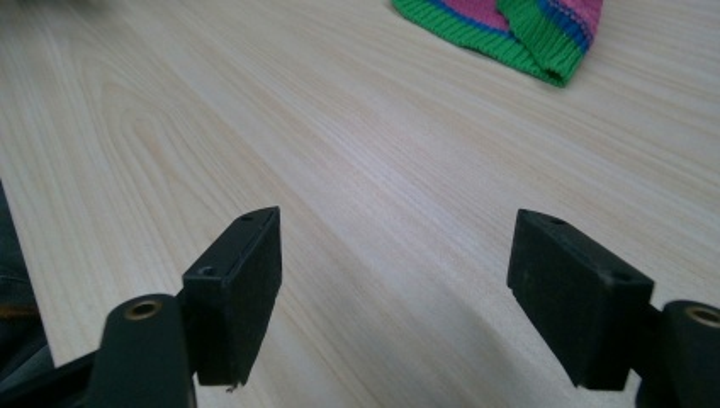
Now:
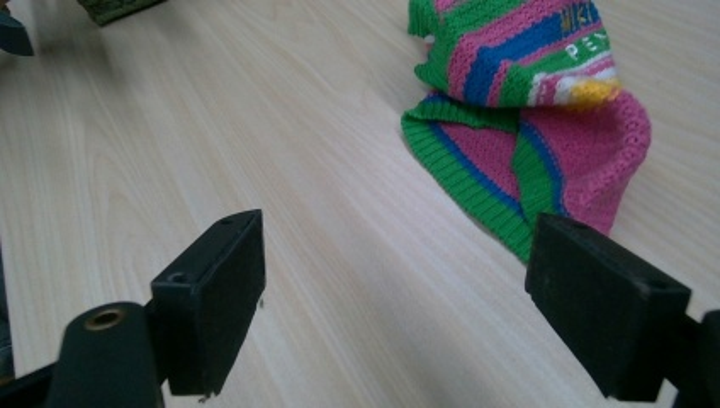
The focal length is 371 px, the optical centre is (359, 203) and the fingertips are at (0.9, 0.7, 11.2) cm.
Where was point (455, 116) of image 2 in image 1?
out of view
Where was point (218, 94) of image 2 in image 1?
[206, 3]
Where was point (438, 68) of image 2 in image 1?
out of view
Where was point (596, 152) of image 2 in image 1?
out of view
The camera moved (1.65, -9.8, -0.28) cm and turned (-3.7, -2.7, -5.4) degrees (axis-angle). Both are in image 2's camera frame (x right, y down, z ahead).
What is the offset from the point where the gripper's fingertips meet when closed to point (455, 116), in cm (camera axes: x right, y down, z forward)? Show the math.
In image 1: out of view, so can't triangulate
Depth by eye ~ 22.2 cm
Right of the camera = (x - centre x) * depth / focal length = (455 - 359) * 22.2 / 371 = 5.7 cm
Down from the camera = (y - centre y) * depth / focal length = (116 - 203) * 22.2 / 371 = -5.2 cm
From the fingertips = (right, down, depth) - fingertips = (5.7, -5.2, 22.2) - (0.9, 0.7, 11.2) = (4.8, -5.9, 11.0) cm
Would the fingertips close on that exact spot? no
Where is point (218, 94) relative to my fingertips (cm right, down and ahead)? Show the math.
In image 1: (206, 3)
Lens distortion: small
Without the rotation = (206, 3) rotated by (3.7, 2.7, 5.4) degrees = (241, -38)
Disparity in y = -38 - 94 = -132 px
Pixels from centre = -38 - 203 = -241 px
Depth = (focal length * move down - pixels from centre * move ahead) / disparity = (371 * (-9.8) - (-241) * (-0.28)) / (-132) = (-3635.8 - 67.48) / (-132) = -3703.28 / (-132) = 28.1 cm
Right of the camera = (x - centre x) * depth / focal length = (218 - 359) * 28.1 / 371 = -10.7 cm
Down from the camera = (y - centre y) * depth / focal length = (94 - 203) * 28.1 / 371 = -8.3 cm
From the fingertips = (right, down, depth) - fingertips = (-10.7, -8.3, 28.1) - (0.9, 0.7, 11.2) = (-11.6, -9.0, 16.9) cm
Would the fingertips close on that exact spot? no
